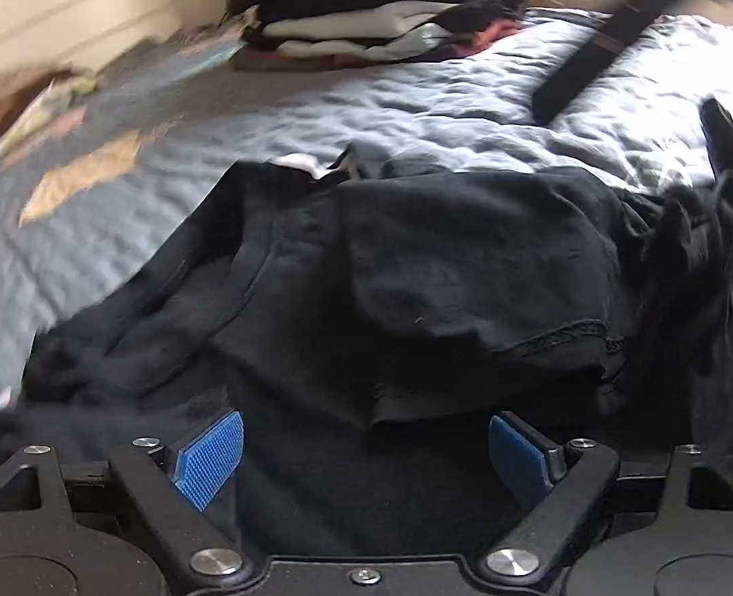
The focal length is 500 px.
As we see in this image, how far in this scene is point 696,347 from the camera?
0.522 ft

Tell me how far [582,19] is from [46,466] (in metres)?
0.821

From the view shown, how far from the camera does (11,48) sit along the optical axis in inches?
46.22

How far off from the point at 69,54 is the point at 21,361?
1508 millimetres

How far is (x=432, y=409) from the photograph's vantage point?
0.193 metres

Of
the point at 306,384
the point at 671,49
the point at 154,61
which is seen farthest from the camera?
the point at 154,61

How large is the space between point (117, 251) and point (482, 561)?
0.413 metres

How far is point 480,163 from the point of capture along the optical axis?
1.157 feet

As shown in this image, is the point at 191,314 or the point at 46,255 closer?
the point at 191,314

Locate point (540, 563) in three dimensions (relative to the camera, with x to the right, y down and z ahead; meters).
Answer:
(0.024, 0.037, 0.061)

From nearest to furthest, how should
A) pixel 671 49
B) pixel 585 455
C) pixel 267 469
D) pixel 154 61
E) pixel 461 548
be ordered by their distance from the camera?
1. pixel 585 455
2. pixel 461 548
3. pixel 267 469
4. pixel 671 49
5. pixel 154 61

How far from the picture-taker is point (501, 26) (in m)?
0.601

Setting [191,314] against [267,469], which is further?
[191,314]

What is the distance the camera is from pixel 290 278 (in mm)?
293

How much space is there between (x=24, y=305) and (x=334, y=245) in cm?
28.9

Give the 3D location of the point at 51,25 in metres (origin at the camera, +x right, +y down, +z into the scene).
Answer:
(-1.039, -0.897, 1.248)

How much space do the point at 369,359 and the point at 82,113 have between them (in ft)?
3.635

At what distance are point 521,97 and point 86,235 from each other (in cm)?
43.8

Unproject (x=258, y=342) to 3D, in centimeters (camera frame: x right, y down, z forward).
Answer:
(-5.6, 2.3, 25.8)

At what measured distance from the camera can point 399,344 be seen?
0.684 feet

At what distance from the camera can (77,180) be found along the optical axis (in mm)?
599

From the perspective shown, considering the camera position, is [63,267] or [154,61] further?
[154,61]

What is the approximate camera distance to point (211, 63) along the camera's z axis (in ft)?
3.104
